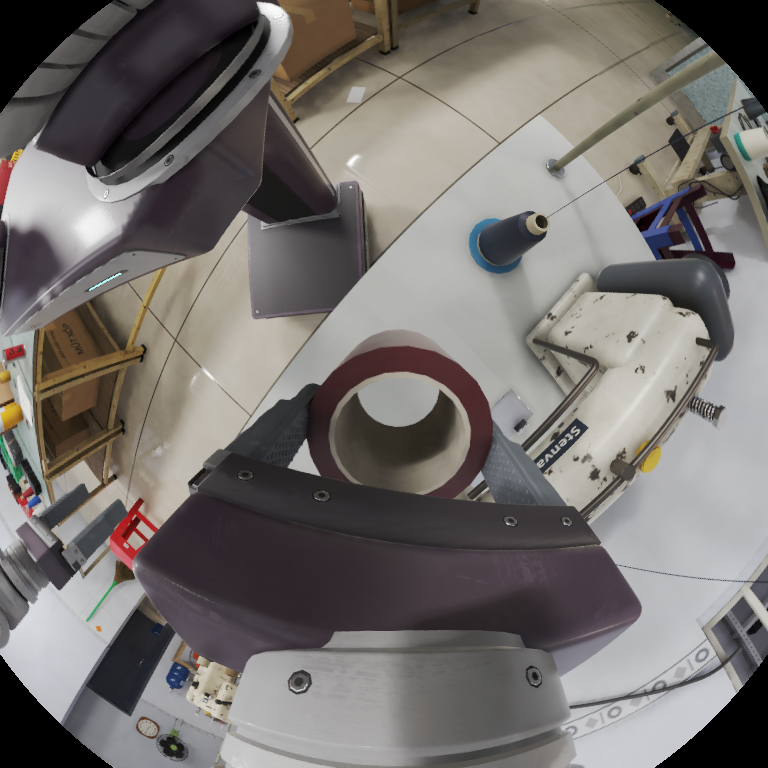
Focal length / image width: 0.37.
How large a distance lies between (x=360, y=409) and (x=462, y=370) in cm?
12.3

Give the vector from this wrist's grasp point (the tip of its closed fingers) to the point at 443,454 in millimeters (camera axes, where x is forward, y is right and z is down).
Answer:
(-7, 29, 23)

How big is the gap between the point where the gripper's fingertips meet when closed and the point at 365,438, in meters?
0.041

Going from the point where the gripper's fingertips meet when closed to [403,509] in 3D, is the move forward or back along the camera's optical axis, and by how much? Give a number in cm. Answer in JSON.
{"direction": "back", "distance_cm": 11.9}

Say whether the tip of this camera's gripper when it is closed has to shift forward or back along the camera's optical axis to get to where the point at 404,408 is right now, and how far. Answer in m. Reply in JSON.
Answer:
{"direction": "forward", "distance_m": 0.240}

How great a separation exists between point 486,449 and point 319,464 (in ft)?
0.314

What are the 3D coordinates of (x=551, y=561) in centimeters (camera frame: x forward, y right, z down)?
(4.9, 4.0, 4.2)

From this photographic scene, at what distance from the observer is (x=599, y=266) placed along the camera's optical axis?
1.116 ft

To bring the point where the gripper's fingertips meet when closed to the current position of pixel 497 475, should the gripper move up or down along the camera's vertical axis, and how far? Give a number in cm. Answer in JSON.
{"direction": "down", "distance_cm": 2.5}

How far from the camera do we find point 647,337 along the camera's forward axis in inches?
7.59

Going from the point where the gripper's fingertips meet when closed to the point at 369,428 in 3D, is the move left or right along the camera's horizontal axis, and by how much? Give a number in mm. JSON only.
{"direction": "left", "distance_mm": 22}

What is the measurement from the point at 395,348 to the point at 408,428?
12.7 cm

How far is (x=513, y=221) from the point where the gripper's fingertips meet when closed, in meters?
0.238

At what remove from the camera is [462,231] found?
1.138 feet

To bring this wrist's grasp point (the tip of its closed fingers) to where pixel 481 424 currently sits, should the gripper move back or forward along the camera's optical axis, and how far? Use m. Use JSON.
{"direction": "back", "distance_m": 0.039}

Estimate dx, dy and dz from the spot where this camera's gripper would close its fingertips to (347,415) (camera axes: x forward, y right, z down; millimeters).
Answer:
(10, -35, 0)

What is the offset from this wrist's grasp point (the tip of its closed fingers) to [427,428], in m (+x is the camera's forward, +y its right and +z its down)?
(0.045, 0.026, 0.014)

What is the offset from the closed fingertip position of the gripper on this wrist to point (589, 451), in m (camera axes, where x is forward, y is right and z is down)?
(0.010, 0.166, 0.036)

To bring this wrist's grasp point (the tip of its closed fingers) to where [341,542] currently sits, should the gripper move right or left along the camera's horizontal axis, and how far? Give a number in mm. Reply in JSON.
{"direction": "left", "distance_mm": 19}

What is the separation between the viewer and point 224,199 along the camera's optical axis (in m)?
0.124
